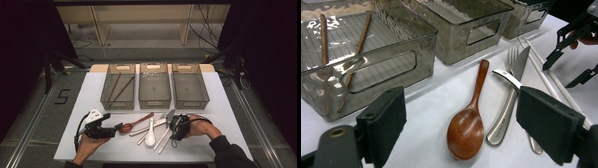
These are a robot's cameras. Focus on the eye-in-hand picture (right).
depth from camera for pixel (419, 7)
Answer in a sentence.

It's about 24.6 cm away.

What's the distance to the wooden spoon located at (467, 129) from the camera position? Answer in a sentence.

The camera is 16.8 cm from the wooden spoon located at (467, 129).

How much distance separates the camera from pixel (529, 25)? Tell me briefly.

Roughly 35.7 cm from the viewpoint.

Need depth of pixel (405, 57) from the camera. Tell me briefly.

Maybe 25.9 cm.

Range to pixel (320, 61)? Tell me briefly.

Roughly 23.1 cm from the viewpoint.

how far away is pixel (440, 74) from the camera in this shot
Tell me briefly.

Around 24.8 cm.

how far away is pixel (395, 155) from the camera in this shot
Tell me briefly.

Roughly 15.9 cm from the viewpoint.

